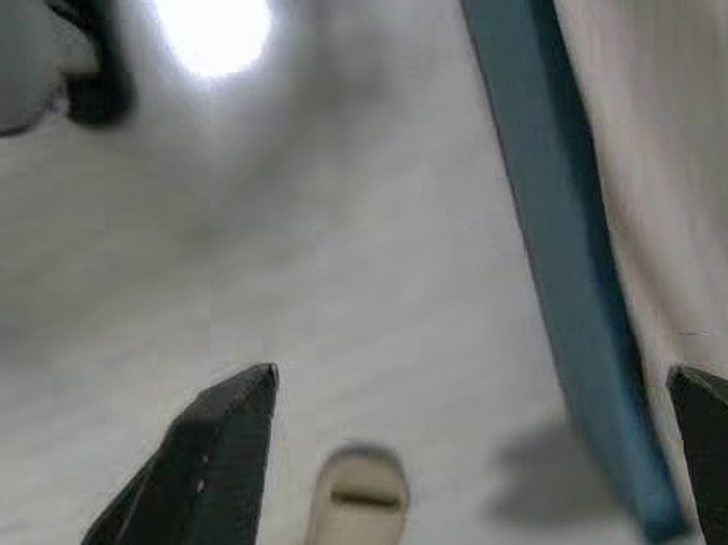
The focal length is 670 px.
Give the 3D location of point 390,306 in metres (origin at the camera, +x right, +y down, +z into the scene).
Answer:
(0.026, 0.033, 0.639)

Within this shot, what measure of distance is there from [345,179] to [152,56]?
187 mm

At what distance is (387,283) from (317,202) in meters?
0.099

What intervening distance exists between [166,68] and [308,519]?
471mm

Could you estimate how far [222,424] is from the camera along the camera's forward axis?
0.282ft

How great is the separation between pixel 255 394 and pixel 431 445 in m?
0.630

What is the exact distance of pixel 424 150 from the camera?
1.967ft

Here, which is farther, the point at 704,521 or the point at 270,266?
the point at 270,266

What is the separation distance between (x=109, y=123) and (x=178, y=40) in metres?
0.091

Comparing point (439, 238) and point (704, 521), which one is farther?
point (439, 238)

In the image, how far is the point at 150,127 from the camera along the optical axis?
58.7cm

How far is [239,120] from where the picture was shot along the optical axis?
0.590 meters

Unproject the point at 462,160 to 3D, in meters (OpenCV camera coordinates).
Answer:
(0.090, -0.102, 0.602)

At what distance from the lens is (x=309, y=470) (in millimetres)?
697

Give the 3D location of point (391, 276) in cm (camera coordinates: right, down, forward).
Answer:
(2.7, 0.4, 63.0)

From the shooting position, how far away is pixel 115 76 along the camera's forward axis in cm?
57.5

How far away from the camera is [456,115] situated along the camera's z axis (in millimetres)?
592

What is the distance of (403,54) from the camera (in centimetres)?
57.6

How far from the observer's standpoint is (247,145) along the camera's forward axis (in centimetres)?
59.5

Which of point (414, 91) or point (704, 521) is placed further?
point (414, 91)
